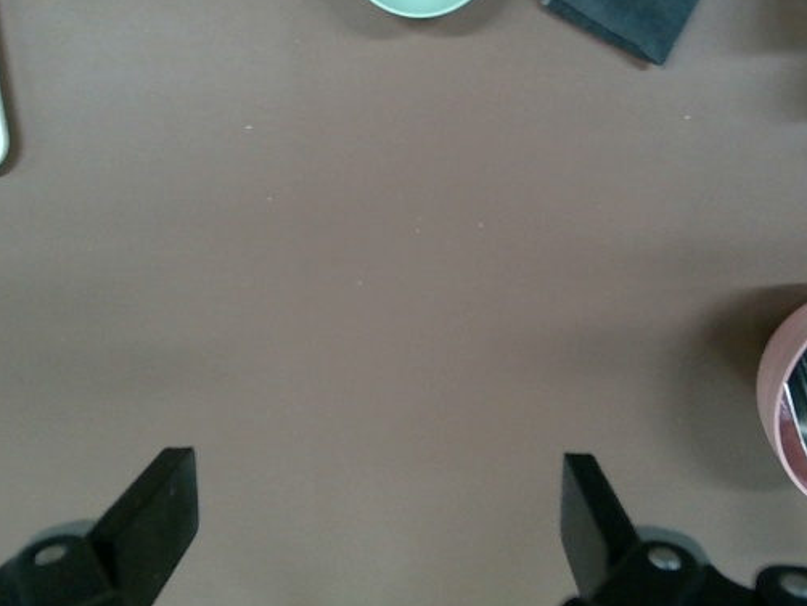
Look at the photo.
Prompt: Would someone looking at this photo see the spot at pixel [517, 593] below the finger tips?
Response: yes

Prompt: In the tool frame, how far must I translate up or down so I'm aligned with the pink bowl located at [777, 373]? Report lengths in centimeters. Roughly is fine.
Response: down 8 centimetres

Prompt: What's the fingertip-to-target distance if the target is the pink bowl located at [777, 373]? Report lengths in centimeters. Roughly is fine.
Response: 43 centimetres

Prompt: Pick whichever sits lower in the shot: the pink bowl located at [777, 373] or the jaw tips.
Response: the jaw tips

